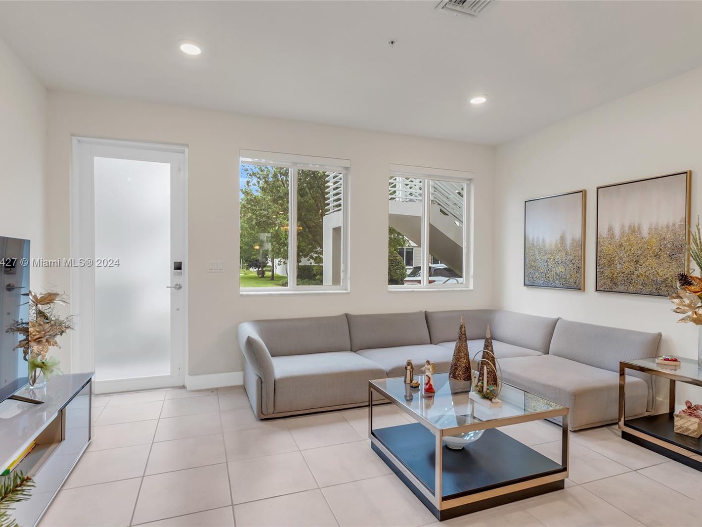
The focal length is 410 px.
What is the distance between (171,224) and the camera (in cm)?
409

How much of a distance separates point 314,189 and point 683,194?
3.31 meters

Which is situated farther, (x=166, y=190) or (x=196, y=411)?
(x=166, y=190)

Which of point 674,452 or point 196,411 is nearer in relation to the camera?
point 674,452

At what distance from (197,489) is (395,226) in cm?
339

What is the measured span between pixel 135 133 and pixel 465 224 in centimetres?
380

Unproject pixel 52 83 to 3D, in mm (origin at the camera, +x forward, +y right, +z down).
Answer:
(3424, -2464, -1484)

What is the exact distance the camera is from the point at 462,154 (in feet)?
16.6

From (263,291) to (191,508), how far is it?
7.91ft

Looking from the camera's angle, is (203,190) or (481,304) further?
(481,304)

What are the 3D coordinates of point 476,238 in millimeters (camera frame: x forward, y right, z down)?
(5178, 1593, -319)

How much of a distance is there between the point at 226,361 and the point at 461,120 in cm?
343

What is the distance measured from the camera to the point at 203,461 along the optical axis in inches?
103

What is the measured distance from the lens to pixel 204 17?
2481 millimetres

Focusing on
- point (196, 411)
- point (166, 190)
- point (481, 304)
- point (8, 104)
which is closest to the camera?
point (8, 104)

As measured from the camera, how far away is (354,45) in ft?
9.11

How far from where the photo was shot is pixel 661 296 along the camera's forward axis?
3.29 m

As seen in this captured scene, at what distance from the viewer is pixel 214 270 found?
4.05 m

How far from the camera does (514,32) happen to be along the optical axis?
2599 millimetres

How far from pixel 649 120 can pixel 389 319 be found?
2.95 meters

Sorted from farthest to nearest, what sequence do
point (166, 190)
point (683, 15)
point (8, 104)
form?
point (166, 190) > point (8, 104) > point (683, 15)

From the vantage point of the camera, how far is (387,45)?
2.77m

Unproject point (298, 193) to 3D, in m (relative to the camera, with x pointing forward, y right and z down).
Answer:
(4.51, -0.58, -0.76)
